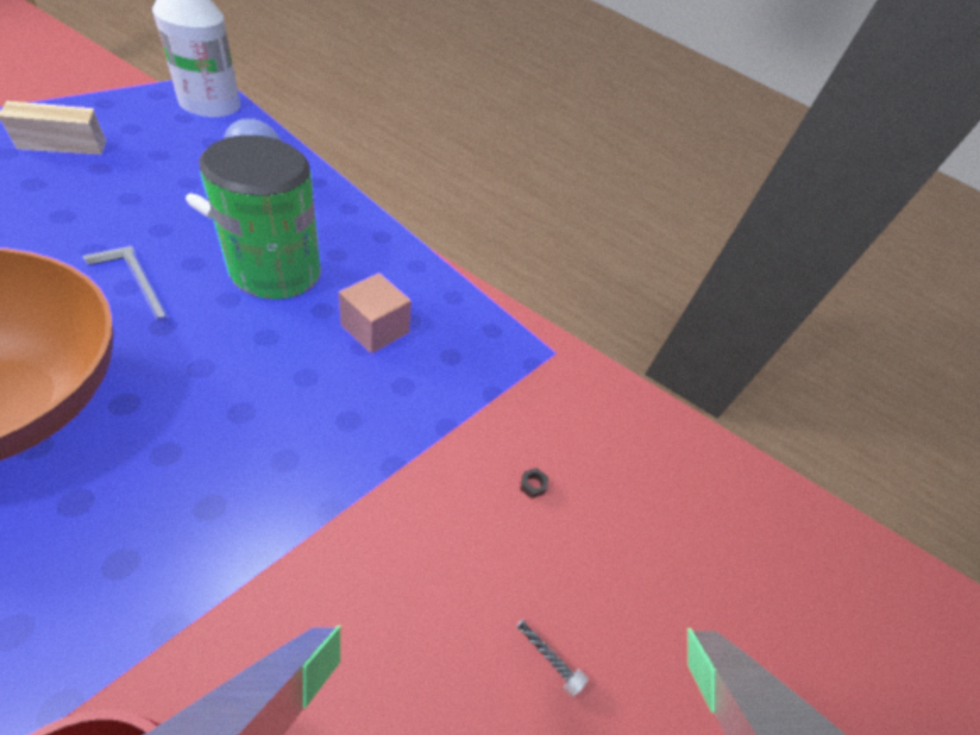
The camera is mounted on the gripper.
<question>The spot at pixel (291, 176) sideways from the fingers: how far in mm? Roughly is fine. Reply in plain English.</question>
<answer>The left/right gap between the gripper fingers and the spot at pixel (291, 176) measures 177 millimetres to the left.</answer>
<question>Tell me whether the block at (374, 312) is left or right of the end effector. Reply in plain English.</question>
<answer>Aligning the TCP with the block at (374, 312) requires a shift to the left.</answer>
<question>Camera view: the bolt left or right of the gripper? Reply in plain English.</question>
<answer>The lateral correction needed for the bolt is to the right.</answer>
<question>What vertical offset, in the gripper frame, lies between the nut and the gripper's approach axis in mm? Roughly is fine. Reply in plain English.</question>
<answer>In the end effector's frame, the nut's up/down displacement from the approach line is 7 millimetres up.</answer>
<question>How far sideways must you move the gripper to be aligned with the can in mm? Roughly is fine. Reply in plain English.</question>
<answer>In the left-right direction, the can is displaced from the claw by 197 millimetres to the left.</answer>
<question>How far into the scene is the nut, counting from the camera in mm? Roughly is fine. Reply in plain English.</question>
<answer>The photo places the nut at a depth of 411 millimetres.</answer>
